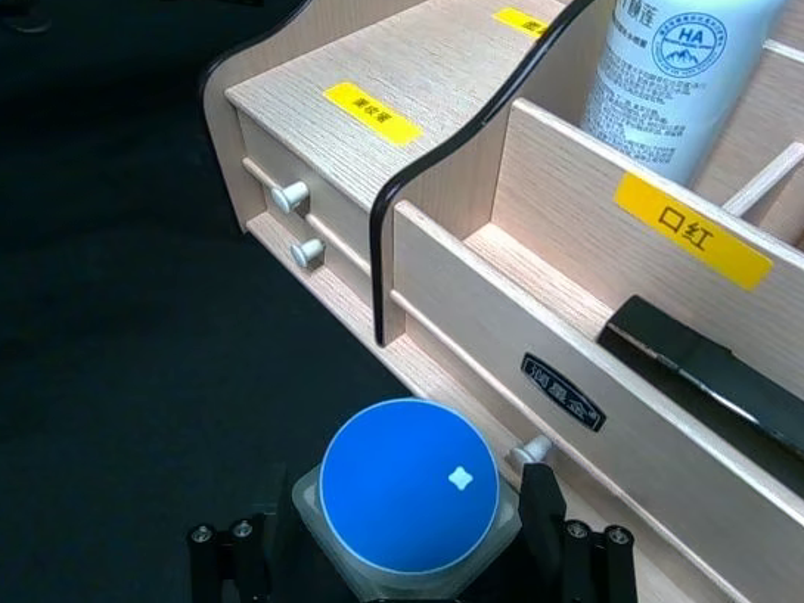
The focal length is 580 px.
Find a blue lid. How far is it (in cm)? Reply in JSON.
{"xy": [409, 487], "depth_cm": 17.2}
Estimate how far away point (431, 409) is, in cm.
18.8
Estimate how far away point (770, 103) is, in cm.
19.6
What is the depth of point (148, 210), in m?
0.329
